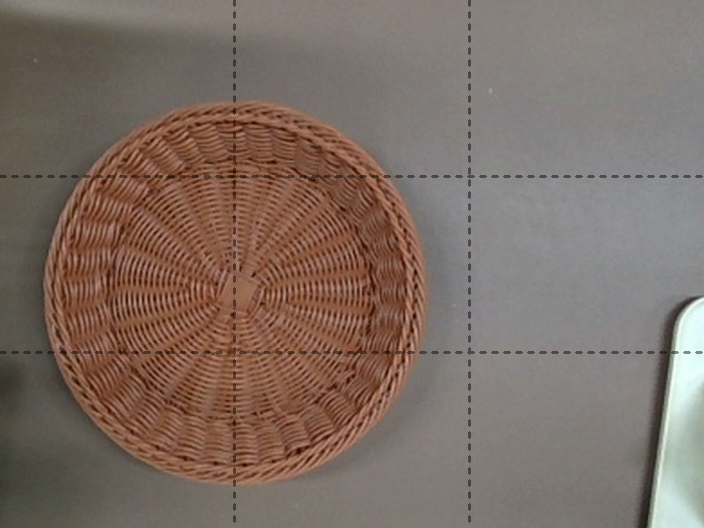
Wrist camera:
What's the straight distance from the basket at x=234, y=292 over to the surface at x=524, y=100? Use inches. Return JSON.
{"result_in": 11.5}
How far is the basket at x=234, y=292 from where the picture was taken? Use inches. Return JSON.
{"result_in": 22.3}
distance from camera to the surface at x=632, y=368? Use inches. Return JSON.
{"result_in": 24.1}
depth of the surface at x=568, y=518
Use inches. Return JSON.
{"result_in": 23.8}
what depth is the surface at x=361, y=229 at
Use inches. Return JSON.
{"result_in": 22.6}
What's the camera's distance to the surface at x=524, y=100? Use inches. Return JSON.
{"result_in": 23.9}
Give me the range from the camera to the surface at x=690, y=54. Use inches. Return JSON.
{"result_in": 24.3}
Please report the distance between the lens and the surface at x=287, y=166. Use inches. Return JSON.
{"result_in": 22.5}
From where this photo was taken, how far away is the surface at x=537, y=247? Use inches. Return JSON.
{"result_in": 23.8}
